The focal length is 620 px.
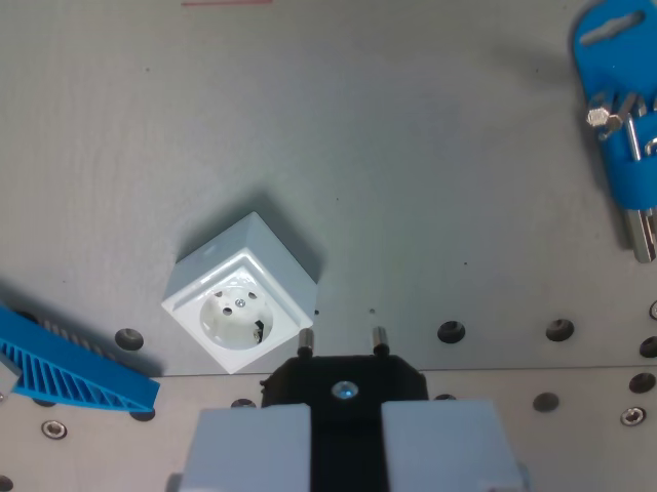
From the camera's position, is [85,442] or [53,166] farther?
[85,442]

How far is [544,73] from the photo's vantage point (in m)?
0.331

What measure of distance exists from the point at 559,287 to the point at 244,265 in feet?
0.629

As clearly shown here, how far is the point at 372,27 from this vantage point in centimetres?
32.0

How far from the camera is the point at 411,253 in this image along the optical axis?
0.376 metres

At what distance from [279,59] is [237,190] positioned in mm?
75

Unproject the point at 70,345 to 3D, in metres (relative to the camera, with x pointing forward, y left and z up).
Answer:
(0.387, 0.157, -0.061)

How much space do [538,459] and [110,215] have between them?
1.079 feet

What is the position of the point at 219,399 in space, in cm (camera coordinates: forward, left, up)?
(42.4, 7.5, -10.2)

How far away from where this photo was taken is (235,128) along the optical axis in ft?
1.121

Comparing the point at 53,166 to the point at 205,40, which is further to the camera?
the point at 53,166

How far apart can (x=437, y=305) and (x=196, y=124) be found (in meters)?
0.177

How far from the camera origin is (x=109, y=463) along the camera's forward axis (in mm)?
450

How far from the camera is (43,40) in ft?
1.057

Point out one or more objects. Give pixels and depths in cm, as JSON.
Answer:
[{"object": "white socket", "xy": [242, 297], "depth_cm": 35.3}, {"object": "black plug", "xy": [346, 385], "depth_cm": 11.9}, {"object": "grey table", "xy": [411, 154], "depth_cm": 34.9}]

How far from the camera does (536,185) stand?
1.175ft

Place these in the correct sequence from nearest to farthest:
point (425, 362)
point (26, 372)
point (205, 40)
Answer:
point (205, 40) → point (26, 372) → point (425, 362)

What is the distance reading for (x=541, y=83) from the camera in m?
0.333
